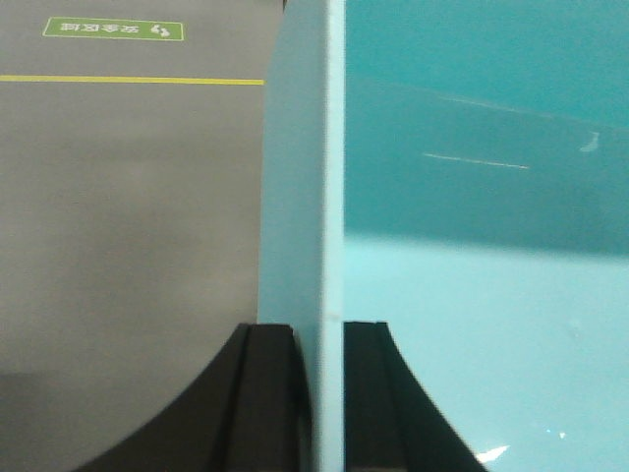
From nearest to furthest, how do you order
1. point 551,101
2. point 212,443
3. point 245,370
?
point 212,443, point 245,370, point 551,101

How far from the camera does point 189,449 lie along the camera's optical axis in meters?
0.07

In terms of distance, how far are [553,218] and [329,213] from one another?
17.2cm

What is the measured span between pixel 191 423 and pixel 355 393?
2.8cm

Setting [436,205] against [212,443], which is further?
[436,205]

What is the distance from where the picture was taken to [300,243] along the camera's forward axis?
13.0cm

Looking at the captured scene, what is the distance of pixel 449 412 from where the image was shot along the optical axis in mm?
208

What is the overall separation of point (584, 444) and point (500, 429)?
38mm

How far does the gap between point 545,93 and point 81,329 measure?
1.36 meters

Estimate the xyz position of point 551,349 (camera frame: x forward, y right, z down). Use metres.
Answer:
(0.219, 0.110, 0.060)

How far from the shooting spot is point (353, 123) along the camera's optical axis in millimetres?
238

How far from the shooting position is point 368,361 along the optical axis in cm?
9.3

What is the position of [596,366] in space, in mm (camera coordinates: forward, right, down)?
(221, 132, 68)

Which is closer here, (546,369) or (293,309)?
(293,309)

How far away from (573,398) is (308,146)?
176 millimetres

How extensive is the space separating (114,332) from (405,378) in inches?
54.94

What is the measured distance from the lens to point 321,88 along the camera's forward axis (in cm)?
12.0

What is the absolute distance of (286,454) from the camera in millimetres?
76

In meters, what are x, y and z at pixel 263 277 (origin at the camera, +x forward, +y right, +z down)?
(0.223, -0.019, 0.029)

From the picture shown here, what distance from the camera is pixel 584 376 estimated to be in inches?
8.64

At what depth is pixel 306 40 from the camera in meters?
0.15

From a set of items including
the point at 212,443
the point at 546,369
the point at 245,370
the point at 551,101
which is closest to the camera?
the point at 212,443
